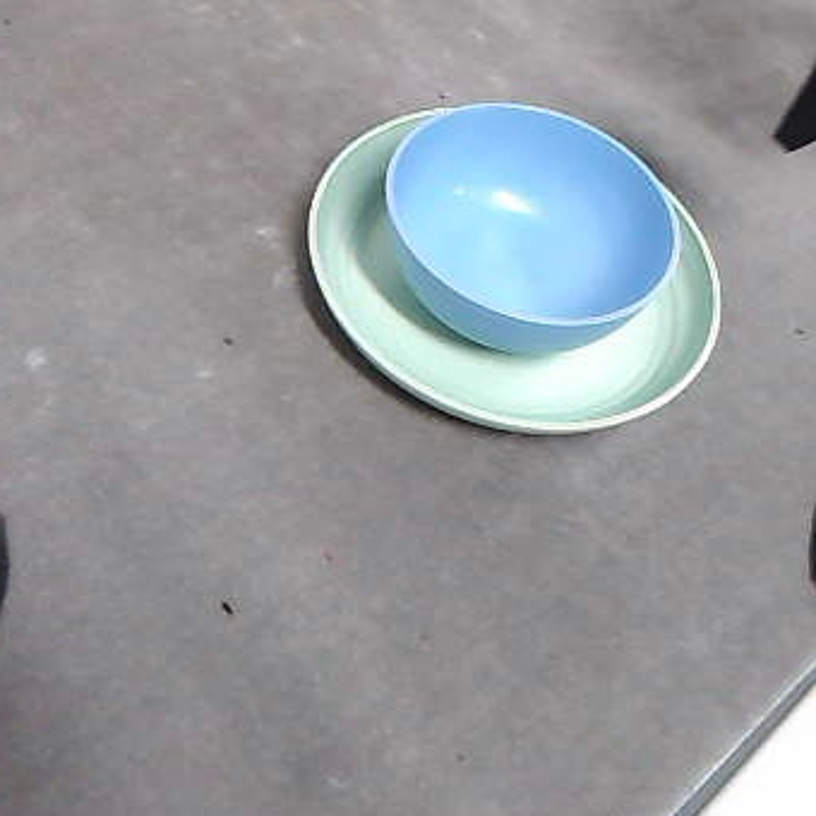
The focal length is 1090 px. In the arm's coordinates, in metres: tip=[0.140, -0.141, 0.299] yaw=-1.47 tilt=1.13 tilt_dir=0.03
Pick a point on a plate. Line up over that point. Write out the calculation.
Plate: at (589, 385)
Going straight down, the gripper lands: below the picture
Offset right in the picture: about 0.121 m
Offset up in the picture: about 0.242 m
Picture right, in the arm's axes = (cos(yaw), sin(yaw)) = (cos(-1.47), sin(-1.47)) = (0.101, -0.995)
Picture up, in the arm's axes = (-sin(yaw), cos(yaw)) = (0.995, 0.101)
Move = offset right * picture right + offset up * picture up = 0.121 * (0.101, -0.995) + 0.242 * (0.995, 0.101) = (0.253, -0.096) m
Goal = tip + move = (0.140, -0.141) + (0.253, -0.096) = (0.393, -0.237) m
Length of the move = sqrt(0.253^2 + (-0.096)^2) = 0.271 m
Lined up before moving (within 0.02 m)? 0.271 >= 0.02, so no
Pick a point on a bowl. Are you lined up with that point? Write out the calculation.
Bowl: at (529, 224)
Going straight down, the gripper lands: below the picture
Offset right in the picture: about 0.097 m
Offset up in the picture: about 0.330 m
Picture right, in the arm's axes = (cos(yaw), sin(yaw)) = (cos(-1.47), sin(-1.47)) = (0.101, -0.995)
Picture up, in the arm's axes = (-sin(yaw), cos(yaw)) = (0.995, 0.101)
Move = offset right * picture right + offset up * picture up = 0.097 * (0.101, -0.995) + 0.330 * (0.995, 0.101) = (0.338, -0.063) m
Goal = tip + move = (0.140, -0.141) + (0.338, -0.063) = (0.478, -0.204) m
Length of the move = sqrt(0.338^2 + (-0.063)^2) = 0.344 m
Lined up (within 0.02 m)? 0.344 >= 0.02, so no
